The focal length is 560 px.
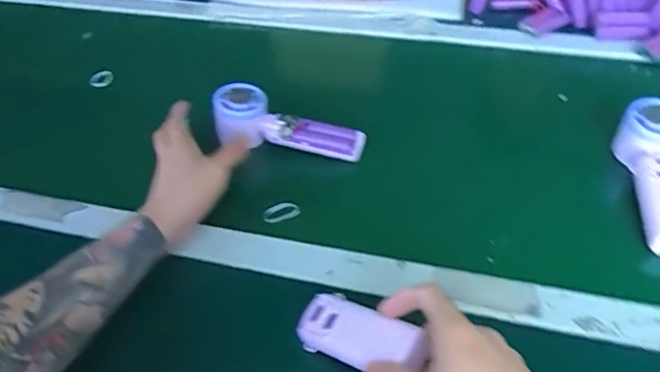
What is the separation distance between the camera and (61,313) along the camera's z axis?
0.397m

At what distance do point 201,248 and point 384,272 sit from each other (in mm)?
169

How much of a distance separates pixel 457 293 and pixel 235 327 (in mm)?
394

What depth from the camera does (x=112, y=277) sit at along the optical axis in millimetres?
440

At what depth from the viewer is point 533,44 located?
782mm

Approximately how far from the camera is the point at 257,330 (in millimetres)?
771

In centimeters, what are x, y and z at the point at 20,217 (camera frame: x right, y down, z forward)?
(-31.1, 3.2, 56.1)

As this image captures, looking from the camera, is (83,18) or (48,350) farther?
(83,18)

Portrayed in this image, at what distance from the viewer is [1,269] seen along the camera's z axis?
561mm

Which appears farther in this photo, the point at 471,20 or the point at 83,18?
the point at 83,18

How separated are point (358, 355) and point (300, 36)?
599 millimetres

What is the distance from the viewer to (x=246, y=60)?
95.8 centimetres

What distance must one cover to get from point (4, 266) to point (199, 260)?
0.686ft

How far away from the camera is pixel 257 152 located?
2.094 feet

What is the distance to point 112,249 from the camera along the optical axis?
0.438 metres

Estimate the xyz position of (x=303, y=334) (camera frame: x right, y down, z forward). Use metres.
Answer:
(-0.021, 0.116, 0.442)

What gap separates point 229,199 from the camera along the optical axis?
2.209ft

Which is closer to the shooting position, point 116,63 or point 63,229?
point 63,229

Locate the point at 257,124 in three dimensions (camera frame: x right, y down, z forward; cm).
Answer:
(-8.0, -6.8, 61.7)

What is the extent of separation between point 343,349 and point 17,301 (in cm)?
23.2

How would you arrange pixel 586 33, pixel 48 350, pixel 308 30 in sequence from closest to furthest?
pixel 48 350
pixel 586 33
pixel 308 30

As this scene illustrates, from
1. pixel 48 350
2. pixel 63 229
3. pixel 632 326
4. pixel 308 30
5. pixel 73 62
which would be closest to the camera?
pixel 48 350

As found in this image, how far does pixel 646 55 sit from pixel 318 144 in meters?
0.451
